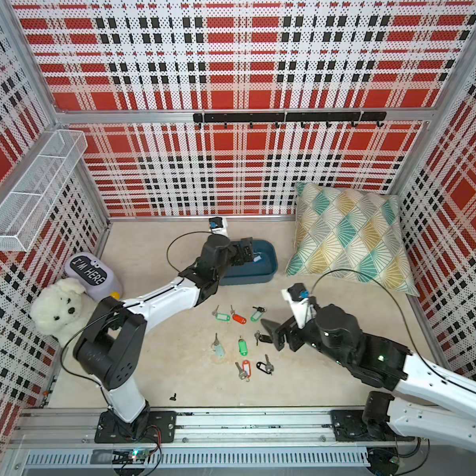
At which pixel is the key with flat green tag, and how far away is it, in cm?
(223, 317), 94.9 cm
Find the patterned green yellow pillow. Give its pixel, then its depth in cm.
(331, 235), 96.8 cm
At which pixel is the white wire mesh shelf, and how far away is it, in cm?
(16, 223), 70.1 cm
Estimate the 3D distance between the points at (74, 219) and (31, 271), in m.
0.288
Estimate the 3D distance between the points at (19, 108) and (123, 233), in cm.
54.2
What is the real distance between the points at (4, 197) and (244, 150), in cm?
72.4
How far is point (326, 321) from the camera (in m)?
0.533
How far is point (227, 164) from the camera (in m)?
1.096
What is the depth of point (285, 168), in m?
1.117
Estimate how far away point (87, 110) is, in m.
0.914
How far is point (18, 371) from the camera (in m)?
0.764
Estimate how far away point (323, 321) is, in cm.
53.6
